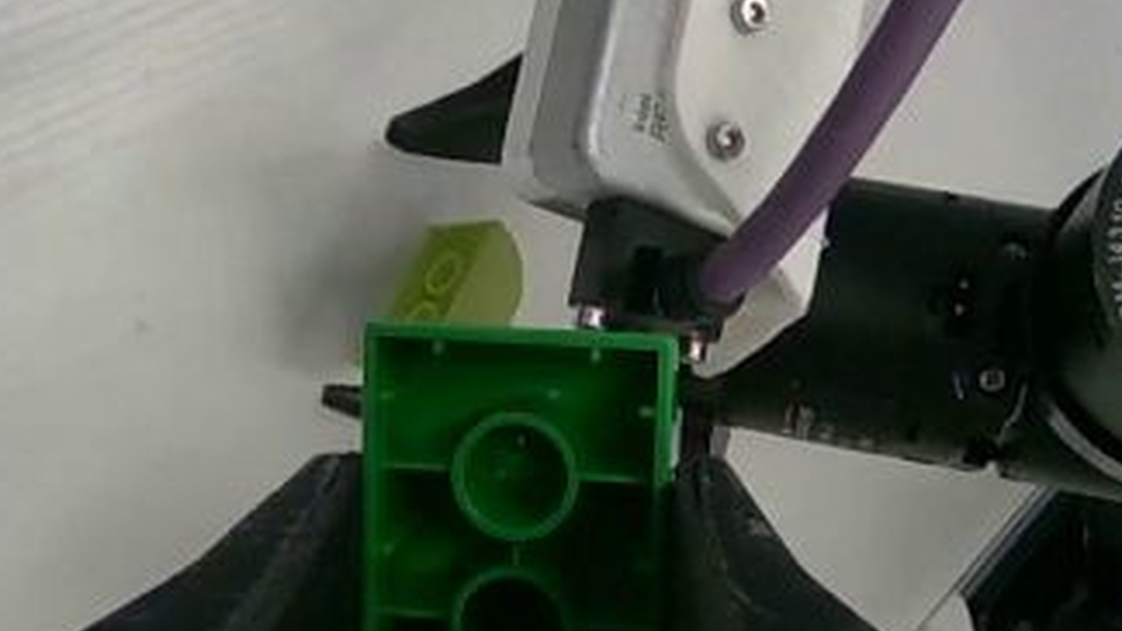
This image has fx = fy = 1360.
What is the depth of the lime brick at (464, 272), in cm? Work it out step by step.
Real span ~ 3.3 cm
Edges: (406, 272), (521, 272)
Span in the image = 521 - 406 = 115 px
Distance from the camera = focal length * real span / span in the image = 1360 * 3.3 / 115 = 39.0 cm
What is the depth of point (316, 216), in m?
0.360
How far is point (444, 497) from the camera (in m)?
0.141
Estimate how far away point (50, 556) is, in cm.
31.5
